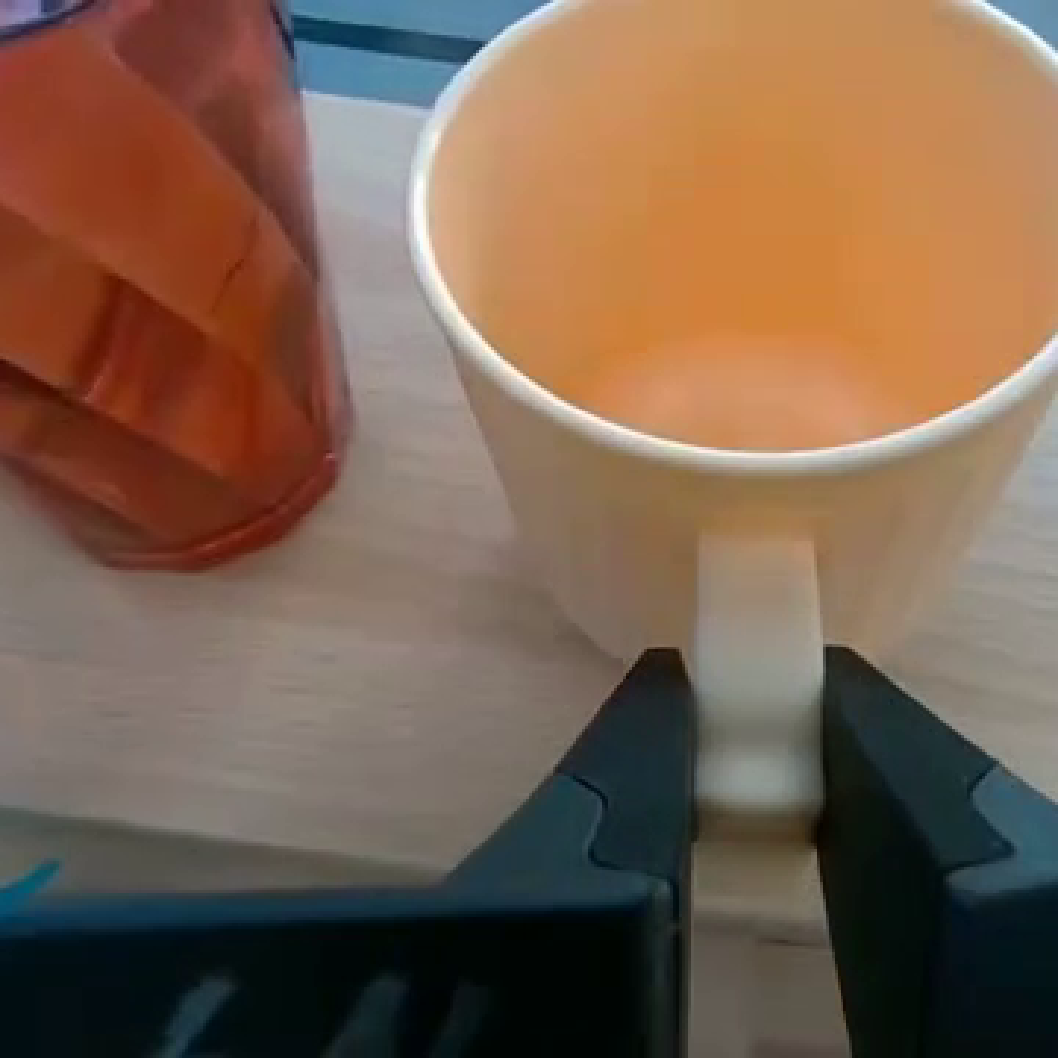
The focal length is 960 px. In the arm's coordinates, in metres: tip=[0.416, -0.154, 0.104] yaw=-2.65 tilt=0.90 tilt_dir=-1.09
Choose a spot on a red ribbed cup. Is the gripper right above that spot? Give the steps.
Red ribbed cup: pixel (57, 265)
Where the gripper would land: (756, 691)
Gap right in the image ≈ -0.087 m
Gap up in the image ≈ 0.048 m
Image right, in the arm's axes = (cos(yaw), sin(yaw)) = (cos(-2.65), sin(-2.65)) = (-0.882, -0.472)
Image up, in the arm's axes = (-sin(yaw), cos(yaw)) = (0.472, -0.882)
Move = gap right · image right + gap up · image up = -0.087 · (-0.882, -0.472) + 0.048 · (0.472, -0.882) = (0.099, -0.001) m
Goal = tip + move = (0.416, -0.154) + (0.099, -0.001) = (0.515, -0.155) m
Distance to move = √(0.099² + (-0.001)²) = 0.099 m
Lined up (within 0.02 m)? 0.099 ≥ 0.02, so no
